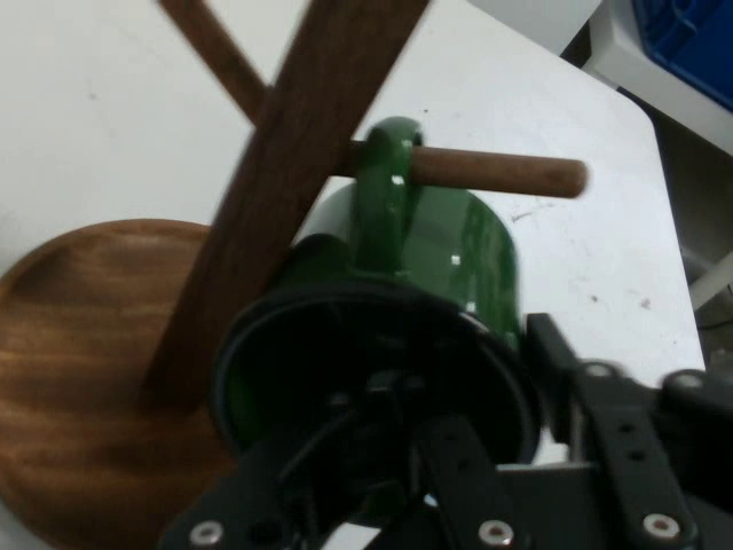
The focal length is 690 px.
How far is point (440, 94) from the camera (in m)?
0.51
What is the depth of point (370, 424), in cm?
14.5
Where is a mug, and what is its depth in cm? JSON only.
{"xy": [441, 258], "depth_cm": 18.1}
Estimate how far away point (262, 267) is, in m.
0.19
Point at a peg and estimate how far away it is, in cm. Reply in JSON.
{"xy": [493, 172], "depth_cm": 16.9}
